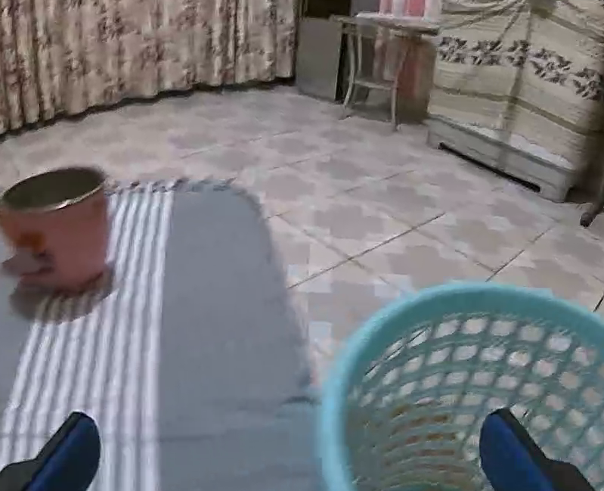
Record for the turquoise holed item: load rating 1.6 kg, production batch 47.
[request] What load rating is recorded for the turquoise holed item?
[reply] Its recorded load rating is 1.6 kg.
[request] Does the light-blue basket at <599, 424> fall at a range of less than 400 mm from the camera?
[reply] Yes
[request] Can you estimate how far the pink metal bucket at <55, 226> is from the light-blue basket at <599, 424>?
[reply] 400 mm
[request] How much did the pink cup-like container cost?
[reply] The photo doesn't show what it cost, so I can't tell.
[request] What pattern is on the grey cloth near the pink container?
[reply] It has a band of white stripes running along it.
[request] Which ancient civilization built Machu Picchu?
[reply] The Inca
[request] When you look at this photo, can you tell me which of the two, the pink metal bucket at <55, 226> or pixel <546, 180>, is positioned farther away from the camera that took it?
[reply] Pixel <546, 180>
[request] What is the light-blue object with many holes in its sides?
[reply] A plastic basket
